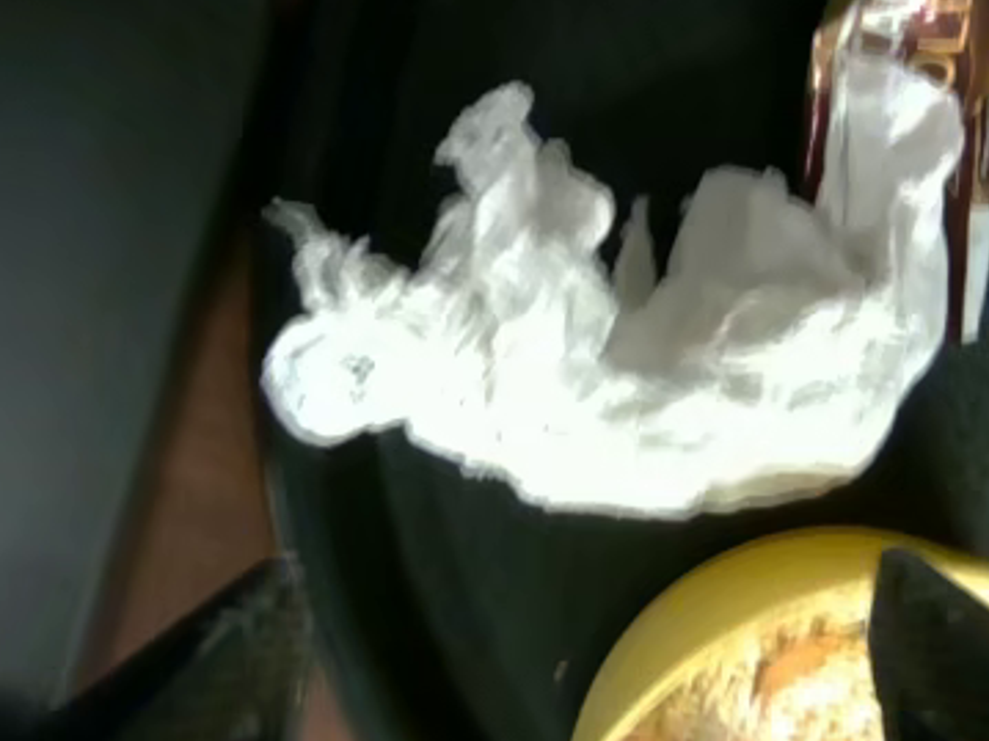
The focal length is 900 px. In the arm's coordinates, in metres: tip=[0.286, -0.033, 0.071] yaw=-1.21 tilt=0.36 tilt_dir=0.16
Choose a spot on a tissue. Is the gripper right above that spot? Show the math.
Tissue: at (670, 395)
Spot straight below the gripper: (571, 476)
Error right in the picture ~ 0.015 m
Error up in the picture ~ 0.014 m
Picture right, in the arm's axes = (cos(yaw), sin(yaw)) = (cos(-1.21), sin(-1.21)) = (0.353, -0.936)
Picture up, in the arm's axes = (-sin(yaw), cos(yaw)) = (0.936, 0.353)
Move = error right * picture right + error up * picture up = 0.015 * (0.353, -0.936) + 0.014 * (0.936, 0.353) = (0.018, -0.009) m
Target = tip + move = (0.286, -0.033) + (0.018, -0.009) = (0.304, -0.042) m
Length of the move = sqrt(0.018**2 + (-0.009)**2) = 0.02012 m
Lined up (within 0.02 m)? 0.02012 >= 0.02, so no
